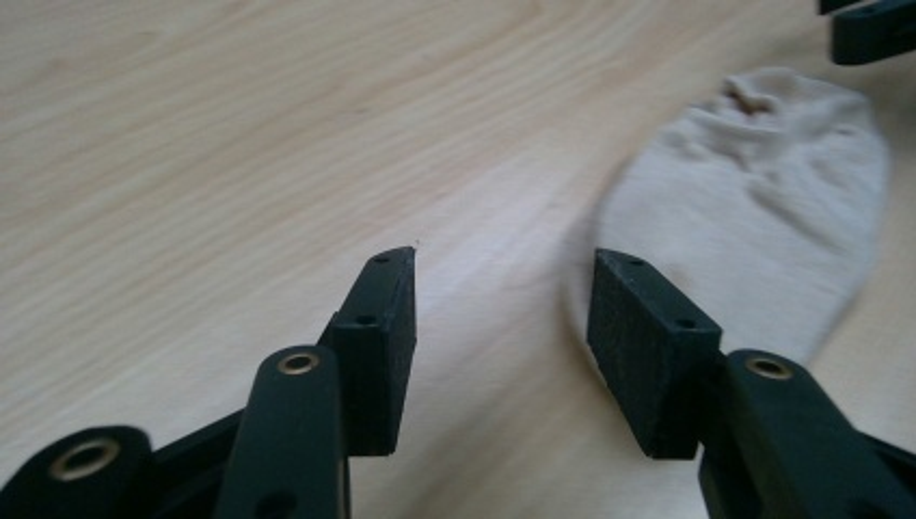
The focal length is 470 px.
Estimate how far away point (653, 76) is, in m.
0.236
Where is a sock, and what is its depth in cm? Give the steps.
Pixel: (742, 204)
Edges: (610, 194), (878, 226)
Span in the image = sqrt((878 - 610)**2 + (226 - 194)**2) = 270 px
Real span ~ 10.2 cm
Distance from the camera = focal length * real span / span in the image = 470 * 10.2 / 270 = 17.8 cm
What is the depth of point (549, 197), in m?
0.187
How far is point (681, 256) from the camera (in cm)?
16.7
